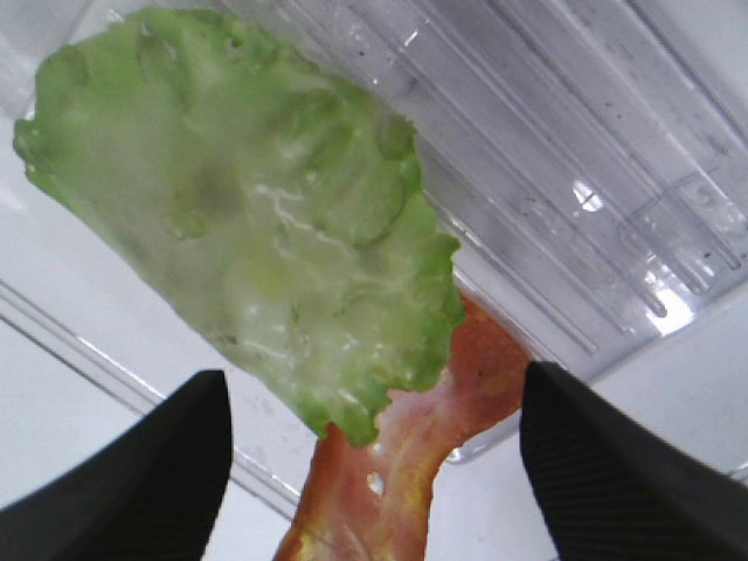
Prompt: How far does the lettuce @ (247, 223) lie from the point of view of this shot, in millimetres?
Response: 127mm.

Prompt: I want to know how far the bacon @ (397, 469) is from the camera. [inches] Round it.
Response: 7in.

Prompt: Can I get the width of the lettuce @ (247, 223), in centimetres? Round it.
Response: 7cm.

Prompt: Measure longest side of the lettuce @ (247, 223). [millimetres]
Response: 106mm.

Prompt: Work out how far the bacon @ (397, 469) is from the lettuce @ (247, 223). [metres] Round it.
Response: 0.09m.

